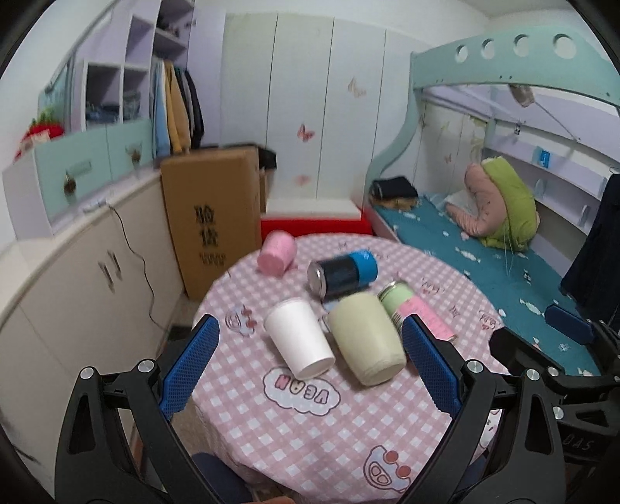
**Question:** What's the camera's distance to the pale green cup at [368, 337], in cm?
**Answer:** The camera is 25.9 centimeters from the pale green cup at [368, 337].

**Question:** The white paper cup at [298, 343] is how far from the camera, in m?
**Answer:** 0.265 meters, roughly.

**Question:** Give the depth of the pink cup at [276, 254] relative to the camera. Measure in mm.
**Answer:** Roughly 435 millimeters.

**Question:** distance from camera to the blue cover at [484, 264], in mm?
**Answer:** It's roughly 1052 millimeters from the lens.

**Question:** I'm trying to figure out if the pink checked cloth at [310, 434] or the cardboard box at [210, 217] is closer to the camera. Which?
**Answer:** The nearer one is the pink checked cloth.

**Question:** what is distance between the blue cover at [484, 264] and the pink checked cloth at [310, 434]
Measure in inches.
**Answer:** It comes to 50.4 inches.

